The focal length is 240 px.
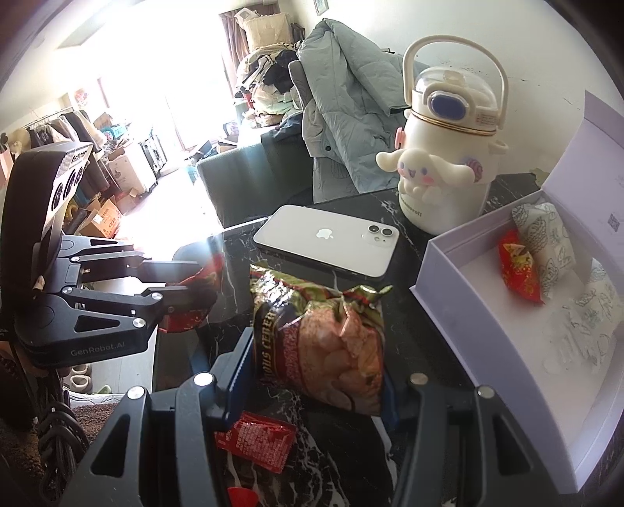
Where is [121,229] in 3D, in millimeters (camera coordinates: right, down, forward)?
(-1758, -381, 1699)

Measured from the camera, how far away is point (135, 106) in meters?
2.277

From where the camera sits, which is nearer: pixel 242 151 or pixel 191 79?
pixel 242 151

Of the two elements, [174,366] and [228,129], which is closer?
[174,366]

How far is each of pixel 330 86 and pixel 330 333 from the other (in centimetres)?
71.3

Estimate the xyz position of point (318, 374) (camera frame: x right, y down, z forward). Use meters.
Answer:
(0.003, 0.039, 0.084)

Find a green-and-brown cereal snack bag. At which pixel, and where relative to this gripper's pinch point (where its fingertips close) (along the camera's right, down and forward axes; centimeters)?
[323,335], offset (0.4, -1.4, -4.7)

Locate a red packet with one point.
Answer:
(520, 270)

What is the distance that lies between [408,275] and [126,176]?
10.703 ft

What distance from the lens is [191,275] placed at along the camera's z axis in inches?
6.66

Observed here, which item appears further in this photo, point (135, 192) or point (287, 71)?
point (135, 192)

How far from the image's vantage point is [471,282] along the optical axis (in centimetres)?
18.3

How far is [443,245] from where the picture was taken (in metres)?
0.157

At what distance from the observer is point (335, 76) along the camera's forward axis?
0.526 meters

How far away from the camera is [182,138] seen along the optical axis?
293.7 cm

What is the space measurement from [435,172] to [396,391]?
0.521 feet

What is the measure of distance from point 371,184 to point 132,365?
4.557 ft

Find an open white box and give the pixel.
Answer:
[518, 323]

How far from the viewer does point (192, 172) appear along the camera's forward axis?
207.5 cm

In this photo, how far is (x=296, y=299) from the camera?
3.81 inches
